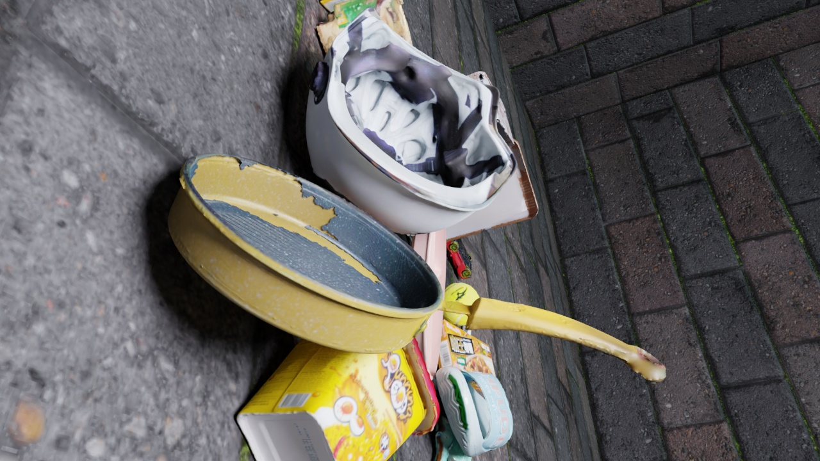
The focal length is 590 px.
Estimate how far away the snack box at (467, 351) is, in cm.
88.1
